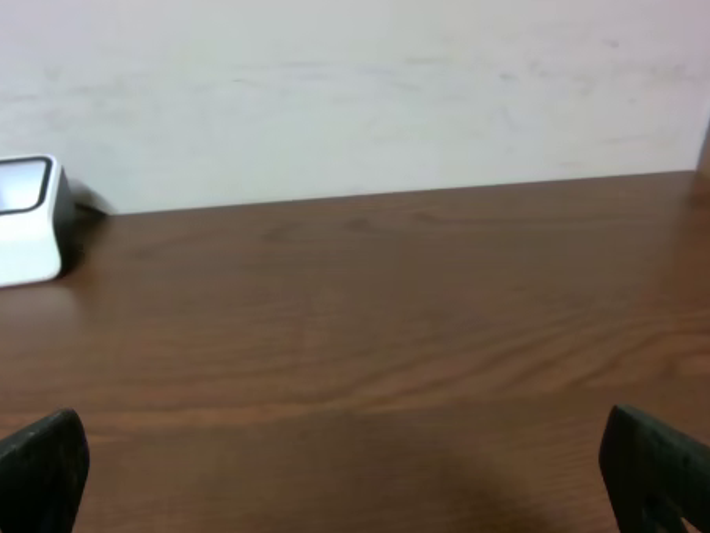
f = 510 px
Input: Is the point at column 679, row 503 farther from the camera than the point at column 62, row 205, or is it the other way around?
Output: The point at column 62, row 205
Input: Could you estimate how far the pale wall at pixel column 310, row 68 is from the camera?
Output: About 54 cm
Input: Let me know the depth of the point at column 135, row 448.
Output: About 30 cm
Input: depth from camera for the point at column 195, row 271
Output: About 47 cm
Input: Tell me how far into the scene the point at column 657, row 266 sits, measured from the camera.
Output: About 46 cm
